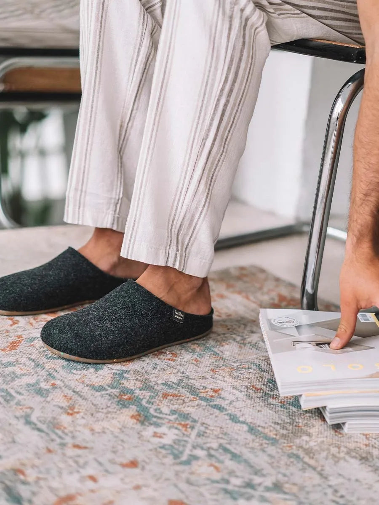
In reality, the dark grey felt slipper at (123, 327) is 0.4 ft wide.
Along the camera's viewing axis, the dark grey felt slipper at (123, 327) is 4.3 ft out.
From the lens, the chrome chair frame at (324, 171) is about 4.7 ft away.
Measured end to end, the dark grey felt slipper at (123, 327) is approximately 0.9 ft.
